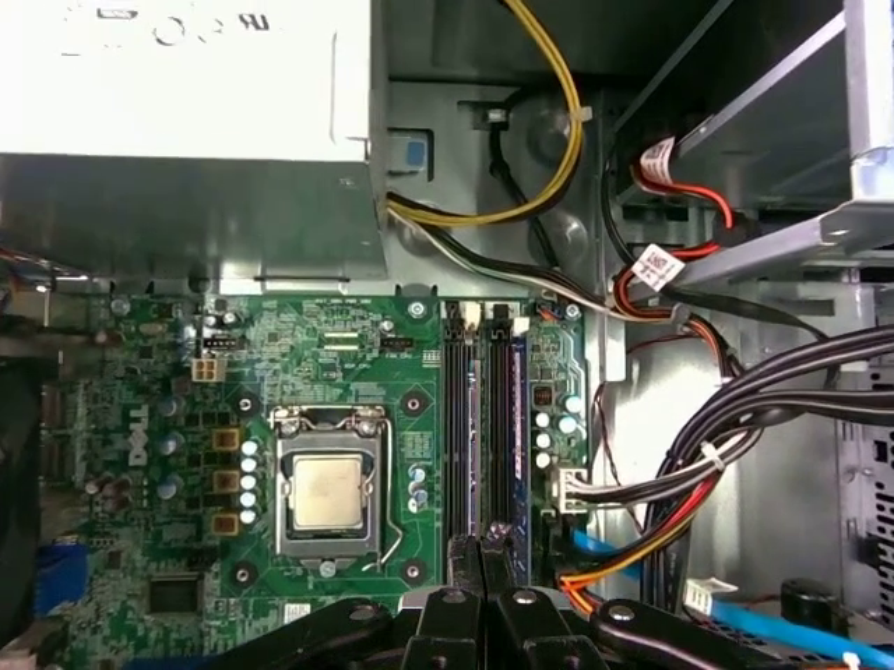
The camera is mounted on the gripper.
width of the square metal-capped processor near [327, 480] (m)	0.031
